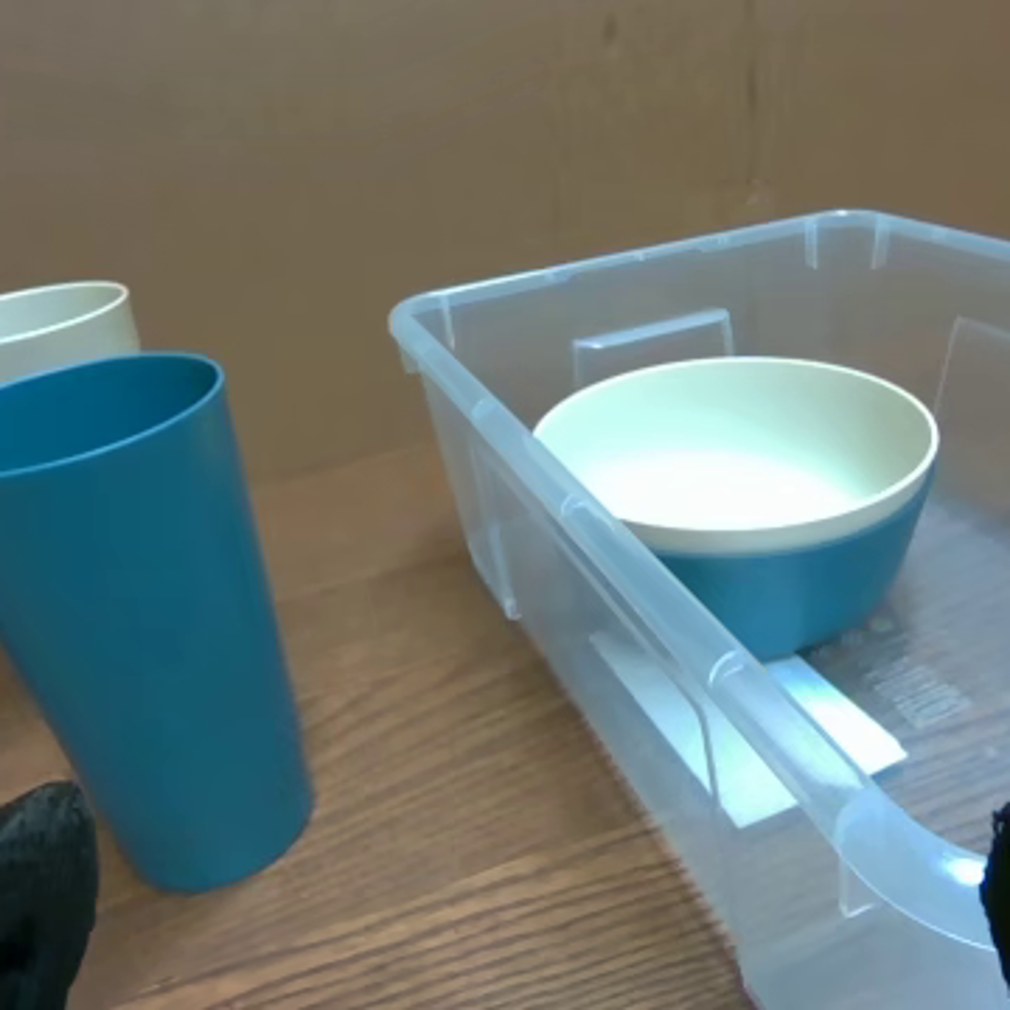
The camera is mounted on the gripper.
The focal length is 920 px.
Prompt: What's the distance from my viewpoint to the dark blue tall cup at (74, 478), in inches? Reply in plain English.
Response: Along the camera's viewing axis, the dark blue tall cup at (74, 478) is 9.0 inches out.

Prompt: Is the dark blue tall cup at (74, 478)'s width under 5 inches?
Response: yes

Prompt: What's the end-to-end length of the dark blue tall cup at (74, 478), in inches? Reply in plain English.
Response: At its longest, the dark blue tall cup at (74, 478) measures roughly 7.1 inches.

